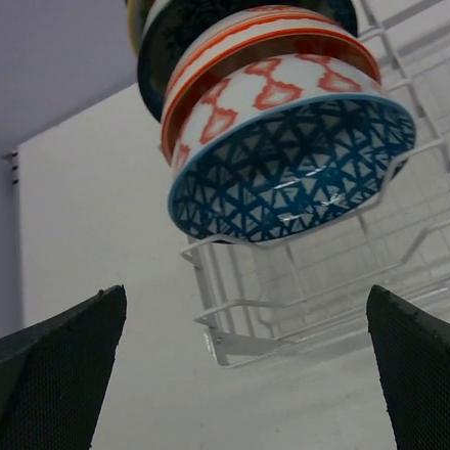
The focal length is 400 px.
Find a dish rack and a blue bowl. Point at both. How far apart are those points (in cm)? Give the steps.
Dish rack: pixel (302, 281), depth ≈ 46.5 cm
Blue bowl: pixel (311, 159), depth ≈ 22.2 cm
Offset across the image ≈ 9.0 cm
Depth offset = 46.5 - 22.2 = 24.3 cm
Straight-line distance = √(offset across the image² + depth offset²) = √(9.0² + 24.3²) = 25.9 cm
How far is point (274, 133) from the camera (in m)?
0.212
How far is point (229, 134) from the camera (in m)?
0.142
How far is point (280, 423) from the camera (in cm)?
43.3
